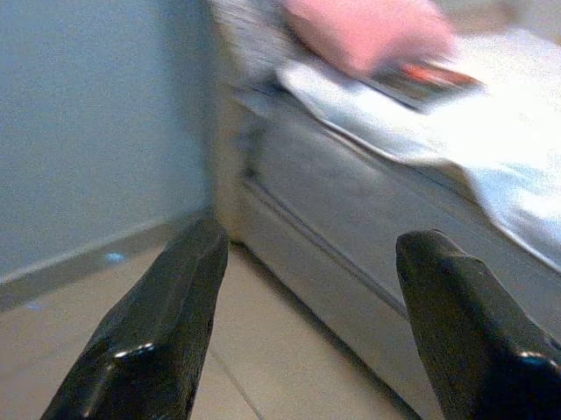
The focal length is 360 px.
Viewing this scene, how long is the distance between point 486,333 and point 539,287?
0.518 metres

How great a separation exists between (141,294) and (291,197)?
0.750 meters

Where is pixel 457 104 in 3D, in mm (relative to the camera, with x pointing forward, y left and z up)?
(633, -309, 189)

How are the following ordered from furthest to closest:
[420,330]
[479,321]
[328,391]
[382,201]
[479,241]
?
[328,391] > [382,201] > [479,241] > [420,330] > [479,321]

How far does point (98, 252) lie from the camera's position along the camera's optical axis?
976mm

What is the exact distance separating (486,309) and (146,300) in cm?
6.0

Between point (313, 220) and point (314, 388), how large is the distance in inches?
15.01

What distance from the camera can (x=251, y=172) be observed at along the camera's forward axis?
0.905 m

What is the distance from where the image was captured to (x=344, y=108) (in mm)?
662

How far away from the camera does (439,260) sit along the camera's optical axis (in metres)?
0.078

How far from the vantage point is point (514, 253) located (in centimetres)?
48.4

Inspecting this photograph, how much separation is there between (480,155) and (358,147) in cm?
19.3

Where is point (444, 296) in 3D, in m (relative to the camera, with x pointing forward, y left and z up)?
(0.073, -0.033, -0.018)

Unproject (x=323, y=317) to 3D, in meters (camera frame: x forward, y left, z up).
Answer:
(0.874, -0.099, -0.262)

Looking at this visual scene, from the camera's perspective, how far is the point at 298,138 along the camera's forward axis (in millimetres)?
729

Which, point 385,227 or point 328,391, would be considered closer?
point 385,227

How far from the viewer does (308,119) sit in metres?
0.703

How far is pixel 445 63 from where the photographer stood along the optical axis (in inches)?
33.80

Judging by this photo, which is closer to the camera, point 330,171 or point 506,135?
point 506,135

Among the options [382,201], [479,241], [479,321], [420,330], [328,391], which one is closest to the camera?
[479,321]

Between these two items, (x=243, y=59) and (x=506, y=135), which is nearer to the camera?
(x=506, y=135)

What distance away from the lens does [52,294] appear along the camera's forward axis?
0.930 metres

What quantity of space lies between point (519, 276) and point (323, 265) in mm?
395
